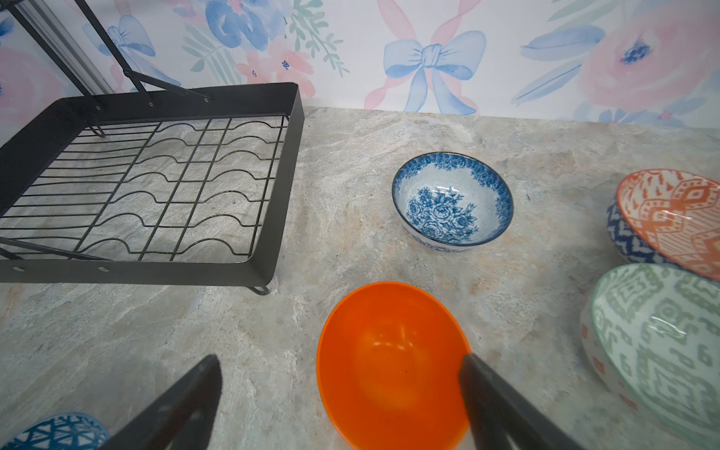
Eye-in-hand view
Query: How far would the fingers have to move in a straight line to touch the plain orange bowl at (389, 362), in m? Leave out the unit.
Result: 0.149
